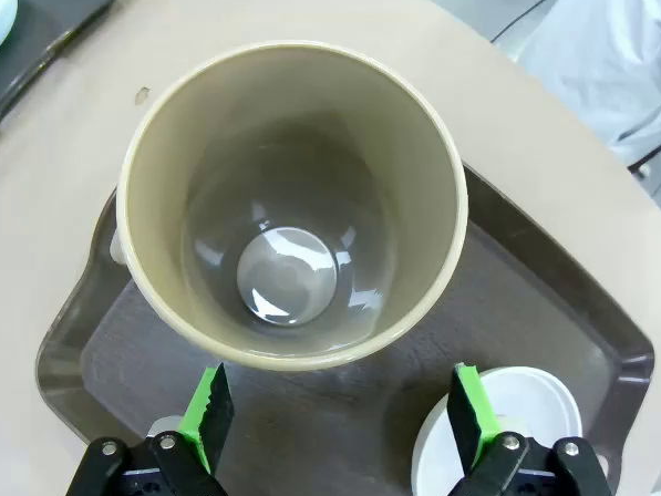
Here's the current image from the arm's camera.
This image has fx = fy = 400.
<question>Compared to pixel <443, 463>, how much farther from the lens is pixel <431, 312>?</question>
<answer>4.3 cm</answer>
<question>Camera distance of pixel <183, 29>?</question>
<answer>28.5 cm</answer>
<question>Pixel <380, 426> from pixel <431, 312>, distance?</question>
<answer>7.8 cm</answer>
